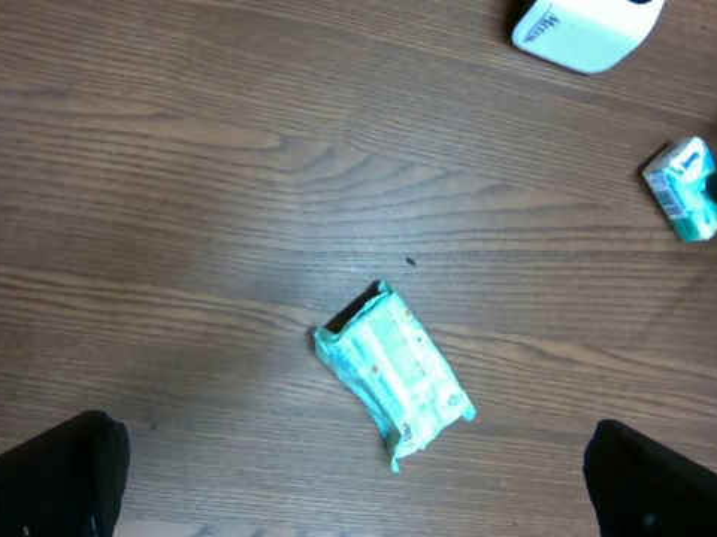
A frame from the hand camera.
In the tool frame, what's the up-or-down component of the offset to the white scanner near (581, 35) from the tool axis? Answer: Up: 7.2 cm
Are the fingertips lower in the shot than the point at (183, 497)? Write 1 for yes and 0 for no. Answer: 0
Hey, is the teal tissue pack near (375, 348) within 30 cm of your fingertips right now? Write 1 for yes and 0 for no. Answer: 1
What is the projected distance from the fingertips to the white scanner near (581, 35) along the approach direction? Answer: ~32.8 cm
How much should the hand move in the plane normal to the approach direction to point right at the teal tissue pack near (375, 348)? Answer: Right: 1.5 cm and down: 12.4 cm
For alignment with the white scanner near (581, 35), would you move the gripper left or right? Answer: Right
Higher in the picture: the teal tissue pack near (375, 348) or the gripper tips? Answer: The teal tissue pack near (375, 348)
